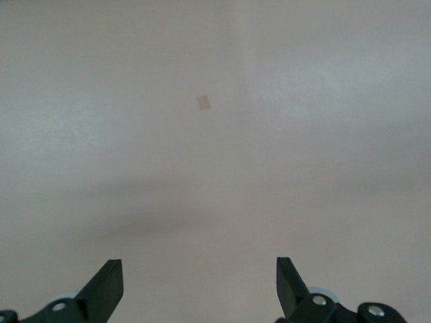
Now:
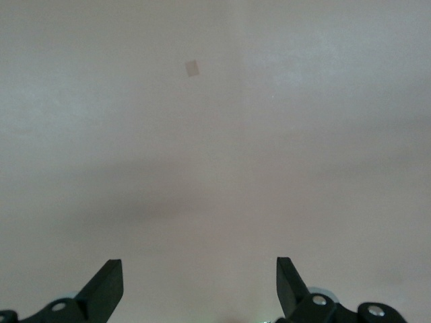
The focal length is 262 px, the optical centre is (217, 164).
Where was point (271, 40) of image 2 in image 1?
[277, 77]
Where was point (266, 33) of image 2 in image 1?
[273, 71]
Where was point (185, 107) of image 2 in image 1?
[196, 138]
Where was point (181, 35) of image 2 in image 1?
[194, 72]
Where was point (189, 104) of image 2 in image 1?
[200, 135]
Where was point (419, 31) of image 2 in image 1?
[417, 71]
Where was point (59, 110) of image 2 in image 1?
[77, 139]
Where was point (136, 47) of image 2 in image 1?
[152, 83]
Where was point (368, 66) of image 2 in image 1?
[370, 102]
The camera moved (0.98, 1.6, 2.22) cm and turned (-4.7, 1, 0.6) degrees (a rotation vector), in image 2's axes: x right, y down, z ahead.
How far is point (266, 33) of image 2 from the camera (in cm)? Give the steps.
Match in image 1: (273, 71)
Lens distortion: small
Without the rotation = (273, 71) rotated by (4.7, -1, -0.6) degrees = (269, 46)
Disparity in y = 46 − 33 = 13 px
Pixels from centre = 46 − 164 = -118 px
Depth = (focal length × move down − pixels from centre × move ahead) / disparity = (262 × 1.6 − (-118) × 2.22) / 13 = (419.2 − (-261.96)) / 13 = 681.16 / 13 = 52.4 cm
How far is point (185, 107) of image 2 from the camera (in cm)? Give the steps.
Match in image 1: (196, 138)
Lens distortion: small
Without the rotation = (196, 138) rotated by (4.7, -1, -0.6) degrees = (191, 116)
Disparity in y = 116 − 107 = 9 px, too small to triangulate
Depth ≈ 54.9 cm
